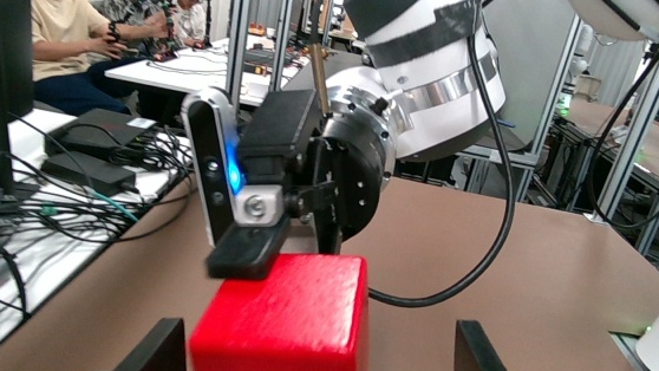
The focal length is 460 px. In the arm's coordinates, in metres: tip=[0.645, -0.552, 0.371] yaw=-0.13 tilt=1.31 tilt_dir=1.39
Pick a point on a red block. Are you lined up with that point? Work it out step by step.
Red block: pixel (280, 340)
Going straight down, the gripper lands at: (320, 336)
Error right in the picture: about -0.014 m
Error up in the picture: about 0.000 m
Picture right, in the arm's axes = (cos(yaw), sin(yaw)) = (cos(-0.13), sin(-0.13)) = (0.992, -0.130)
Picture up, in the arm's axes = (-sin(yaw), cos(yaw)) = (0.130, 0.992)
Move = error right * picture right + error up * picture up = -0.014 * (0.992, -0.130) + 0.000 * (0.130, 0.992) = (-0.014, 0.002) m
New position = tip + move = (0.645, -0.552) + (-0.014, 0.002) = (0.631, -0.550) m
Distance to move = sqrt((-0.014)^2 + 0.002^2) = 0.014 m
Lined up (within 0.02 m)? 0.014 < 0.02, so yes
